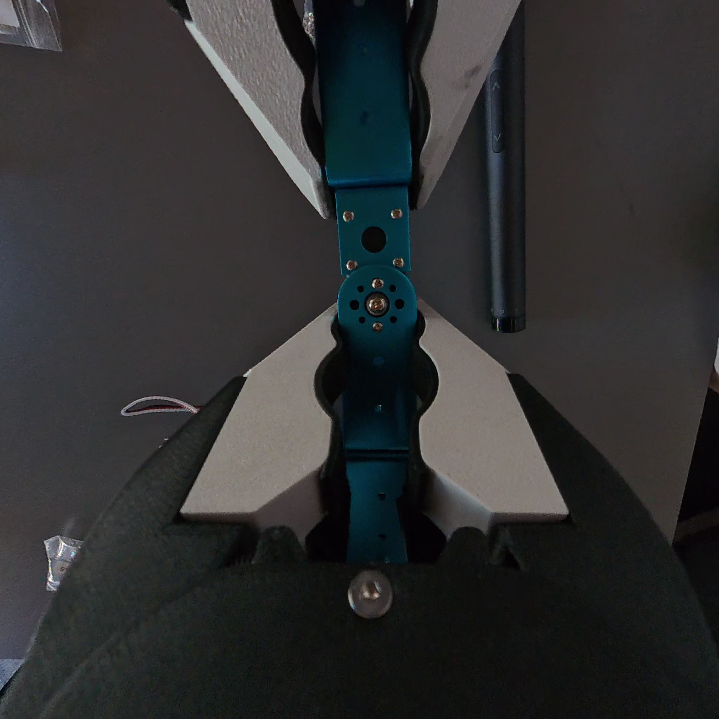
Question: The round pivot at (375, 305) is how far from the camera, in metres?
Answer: Measured from the camera, the round pivot at (375, 305) is 0.115m away.

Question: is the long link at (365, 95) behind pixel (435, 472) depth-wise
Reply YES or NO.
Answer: YES.

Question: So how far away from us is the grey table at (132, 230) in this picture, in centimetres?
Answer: The depth of the grey table at (132, 230) is 19.3cm.

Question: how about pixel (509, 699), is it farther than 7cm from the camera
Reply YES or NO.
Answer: NO.

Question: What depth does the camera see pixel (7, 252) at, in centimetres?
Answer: Measured from the camera, pixel (7, 252) is 20.4cm away.

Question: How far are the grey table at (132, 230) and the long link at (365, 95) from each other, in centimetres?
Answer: The vector from the grey table at (132, 230) to the long link at (365, 95) has a length of 15.0cm.

